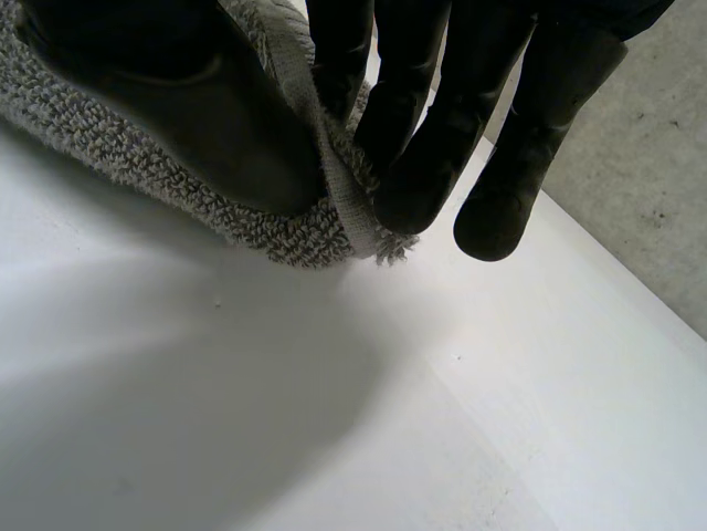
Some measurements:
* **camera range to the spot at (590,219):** 62 cm.
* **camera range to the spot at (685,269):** 56 cm.
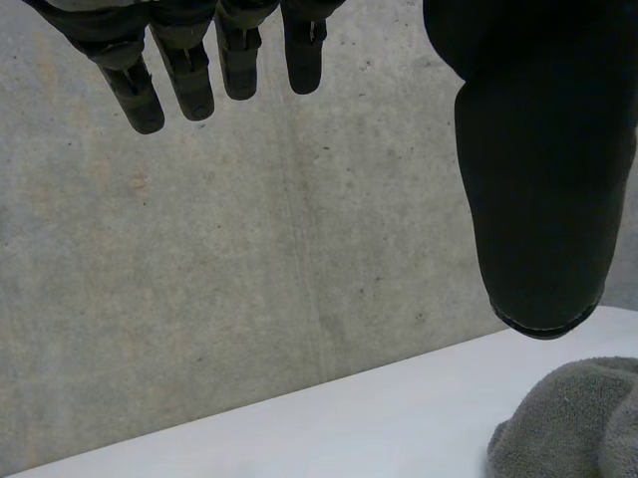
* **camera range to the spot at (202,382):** 67 cm.
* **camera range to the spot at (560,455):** 34 cm.
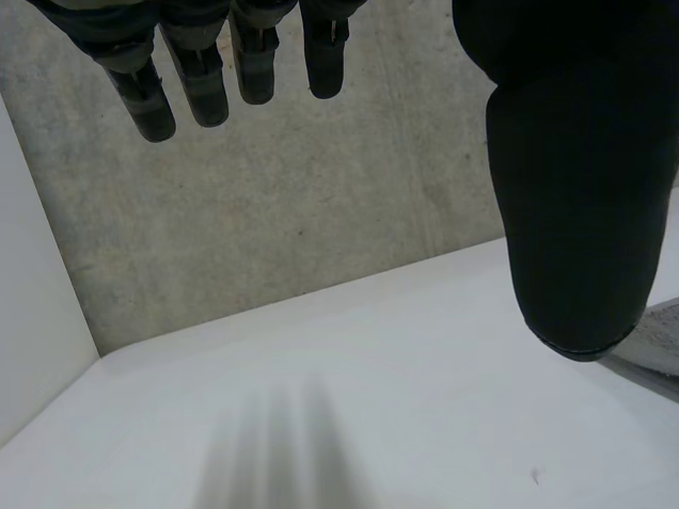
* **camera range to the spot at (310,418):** 32 cm.
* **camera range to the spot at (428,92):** 69 cm.
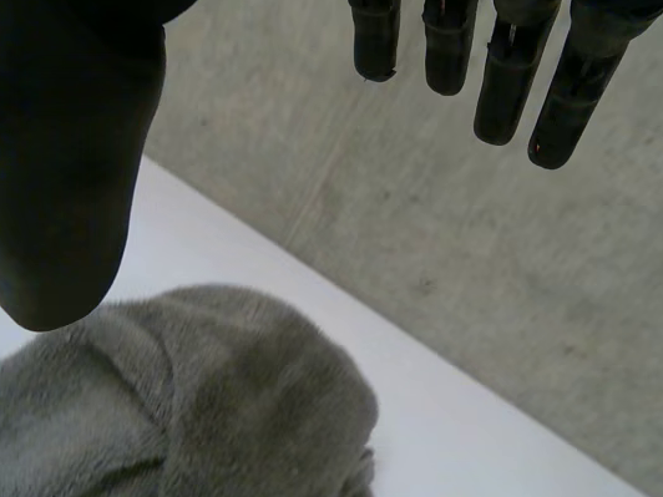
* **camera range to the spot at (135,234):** 58 cm.
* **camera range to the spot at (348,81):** 68 cm.
